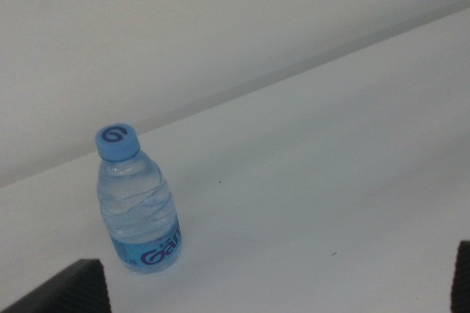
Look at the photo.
need width of the bottle at pixel column 137, row 205
[a] 0.22 m
[b] 0.06 m
[c] 0.12 m
=> b
If you stretched a string from the bottle at pixel column 137, row 205 straight to the blue label at pixel column 141, row 254, how long would it be?
[a] 0.07 m
[b] 0.02 m
[c] 0.03 m
[d] 0.04 m
=> a
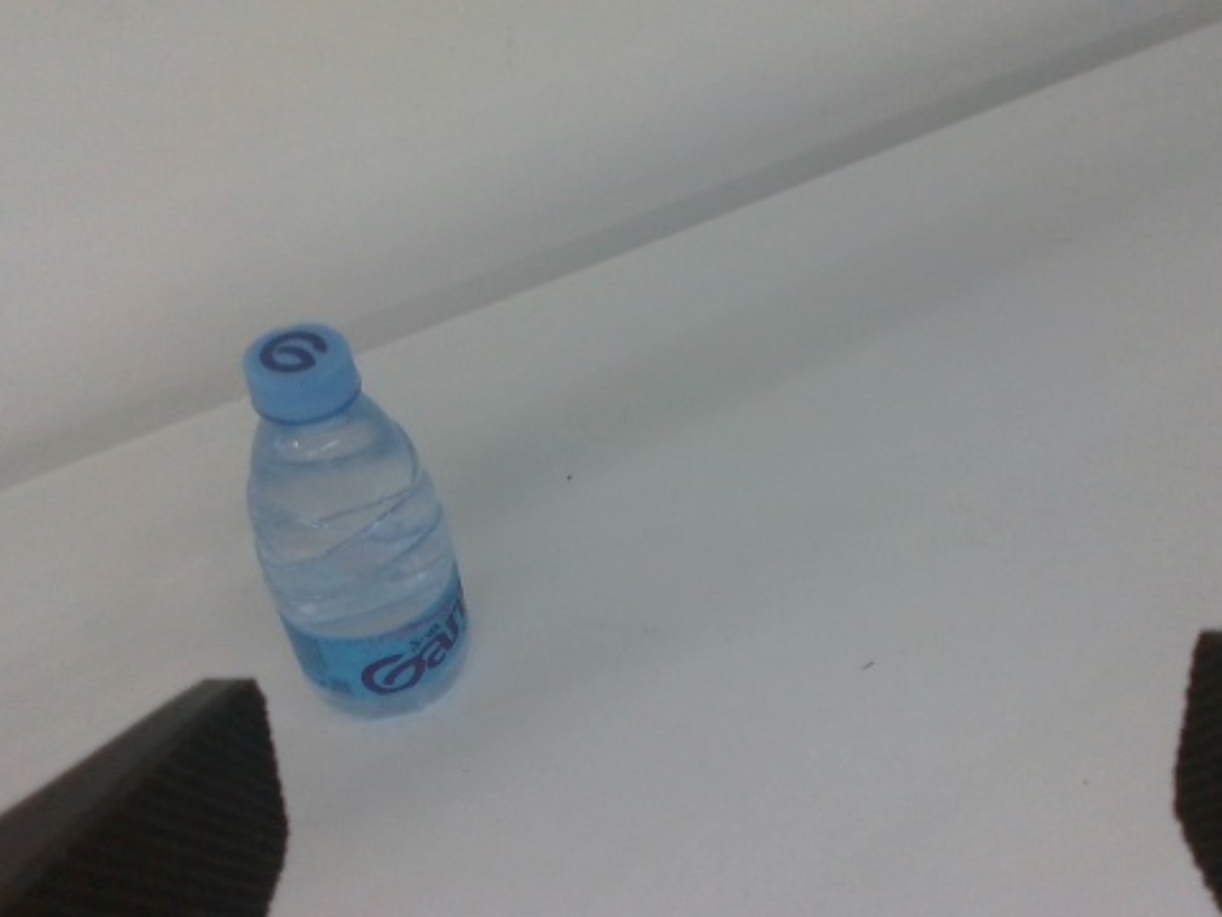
If you stretched a string from the bottle at pixel column 355, row 548 straight to the blue label at pixel column 360, row 666, how long would it be?
[a] 0.12 m
[b] 0.02 m
[c] 0.03 m
[d] 0.06 m
=> d
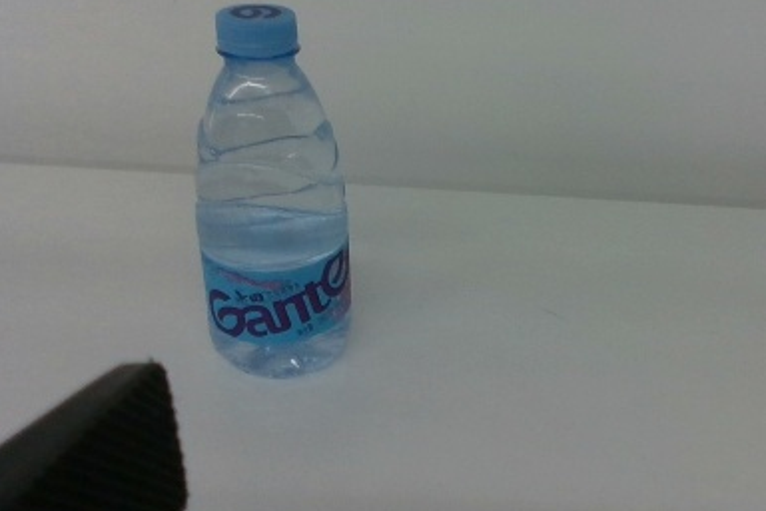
If you stretched a string from the blue label at pixel column 274, row 306 straight to the bottle at pixel column 268, row 180, how long would it be?
[a] 0.56 m
[b] 0.26 m
[c] 0.06 m
[d] 0.13 m
=> c
